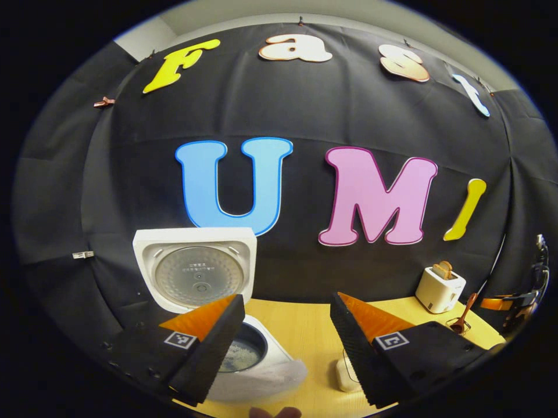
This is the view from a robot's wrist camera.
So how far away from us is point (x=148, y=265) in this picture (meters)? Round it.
Maybe 0.28 meters.
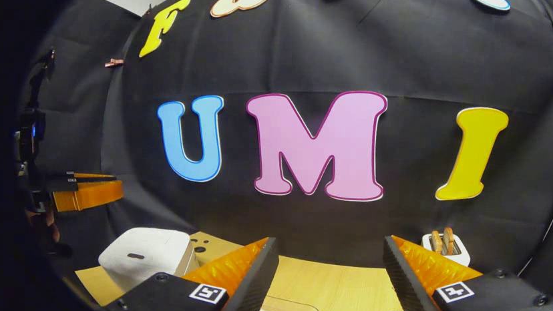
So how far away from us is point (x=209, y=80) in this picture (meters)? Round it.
Maybe 0.58 meters.
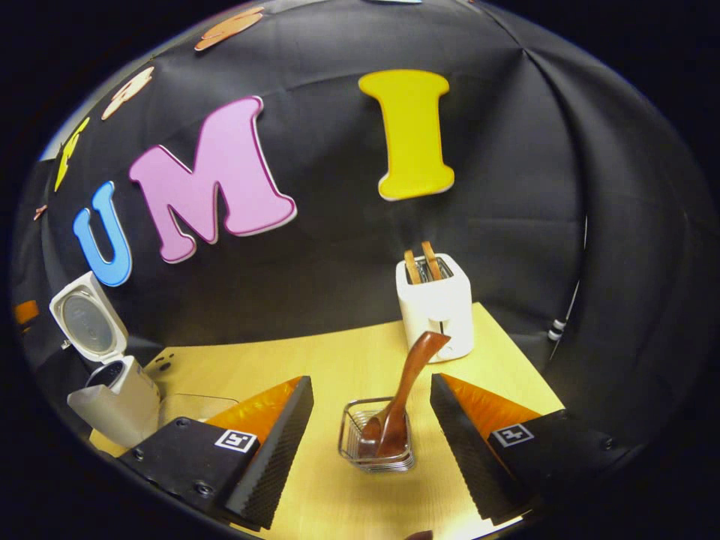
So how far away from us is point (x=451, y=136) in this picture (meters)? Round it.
Maybe 0.38 meters.
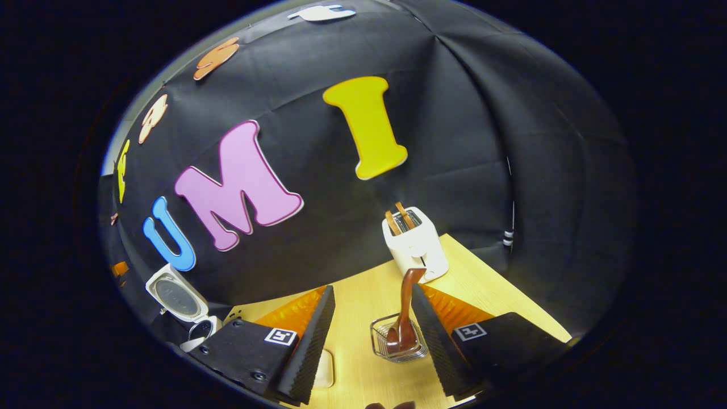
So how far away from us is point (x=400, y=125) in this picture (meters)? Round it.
Maybe 0.45 meters.
